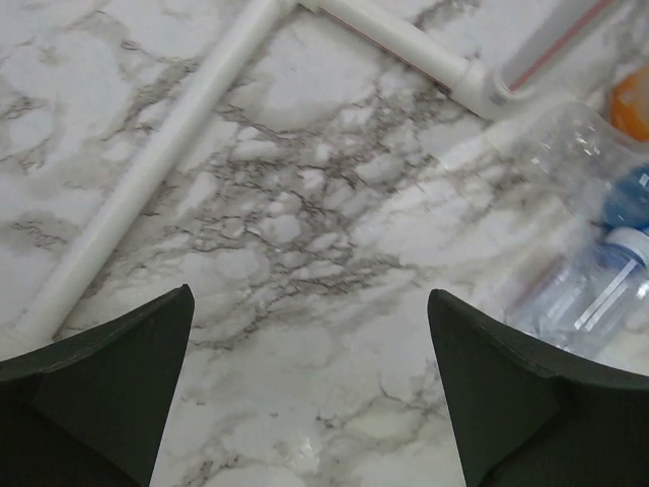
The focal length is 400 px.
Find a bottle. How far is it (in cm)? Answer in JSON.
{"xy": [582, 301], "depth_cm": 32.7}
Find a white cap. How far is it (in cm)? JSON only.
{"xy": [632, 238], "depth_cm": 30.1}
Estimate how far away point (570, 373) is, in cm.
7.3
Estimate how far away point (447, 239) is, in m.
0.32
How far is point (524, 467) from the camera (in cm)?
7.9
